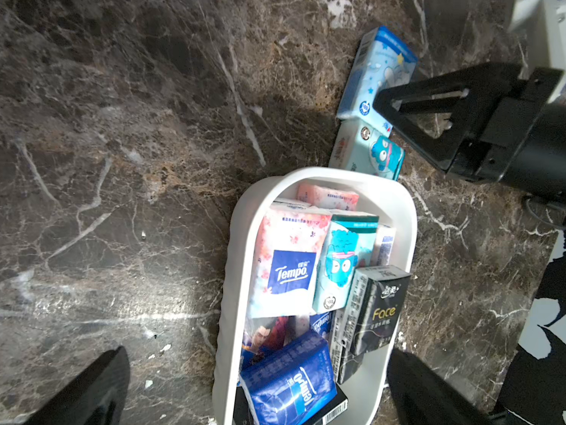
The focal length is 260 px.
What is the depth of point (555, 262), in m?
0.622
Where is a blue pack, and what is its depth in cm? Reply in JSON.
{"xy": [289, 385], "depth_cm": 19.6}
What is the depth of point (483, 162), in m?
0.176
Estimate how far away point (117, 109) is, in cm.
16.5
